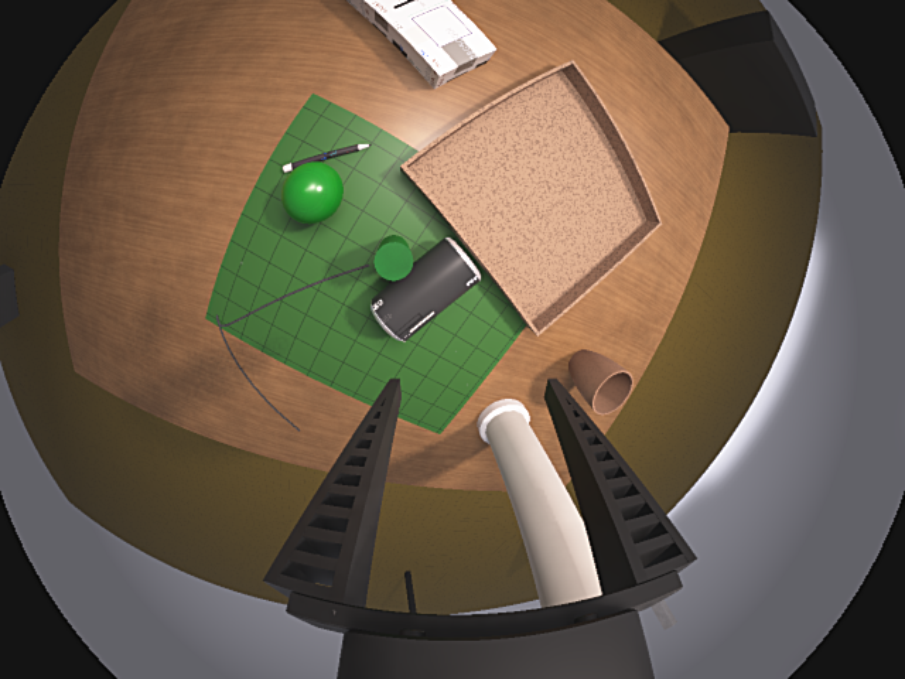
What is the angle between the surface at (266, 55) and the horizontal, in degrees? 0
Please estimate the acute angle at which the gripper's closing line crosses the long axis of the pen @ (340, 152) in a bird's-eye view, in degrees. 9
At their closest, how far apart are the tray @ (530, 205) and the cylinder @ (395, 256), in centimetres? 5.2
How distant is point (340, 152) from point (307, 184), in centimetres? 7.7
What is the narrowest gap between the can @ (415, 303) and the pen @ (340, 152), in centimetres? 14.5
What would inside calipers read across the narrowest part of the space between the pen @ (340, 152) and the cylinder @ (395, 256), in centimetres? 11.3
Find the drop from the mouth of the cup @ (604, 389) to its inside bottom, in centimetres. 9.5
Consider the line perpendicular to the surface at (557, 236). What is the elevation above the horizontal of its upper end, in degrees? 90
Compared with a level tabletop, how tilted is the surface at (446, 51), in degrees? 0
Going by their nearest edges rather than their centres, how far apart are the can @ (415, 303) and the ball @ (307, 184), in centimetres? 10.4
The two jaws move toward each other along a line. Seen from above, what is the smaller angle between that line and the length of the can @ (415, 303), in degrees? 38
